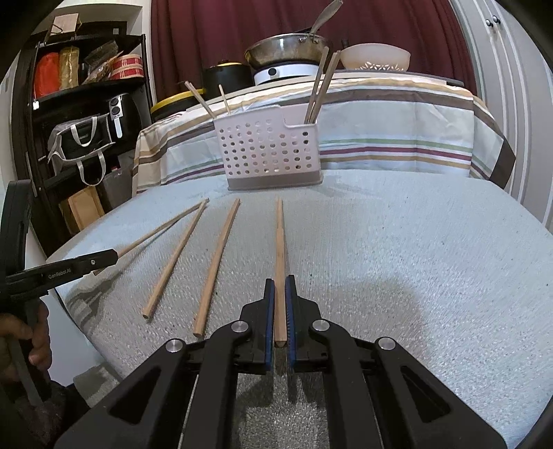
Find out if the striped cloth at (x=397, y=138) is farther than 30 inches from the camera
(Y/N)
N
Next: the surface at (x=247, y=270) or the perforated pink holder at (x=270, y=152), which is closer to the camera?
Out of the surface at (x=247, y=270) and the perforated pink holder at (x=270, y=152), closest to the camera is the surface at (x=247, y=270).
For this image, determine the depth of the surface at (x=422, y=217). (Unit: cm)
Along the camera's viewing axis, the surface at (x=422, y=217) is 20.6 centimetres out.
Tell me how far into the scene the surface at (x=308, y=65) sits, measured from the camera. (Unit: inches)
The distance from the camera to the surface at (x=308, y=65) is 20.5 inches.
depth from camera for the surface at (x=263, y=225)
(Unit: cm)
From the lens, the surface at (x=263, y=225) is about 24.6 centimetres away.
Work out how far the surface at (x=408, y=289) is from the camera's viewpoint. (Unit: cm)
The camera sees the surface at (x=408, y=289) at a depth of 12.7 centimetres.
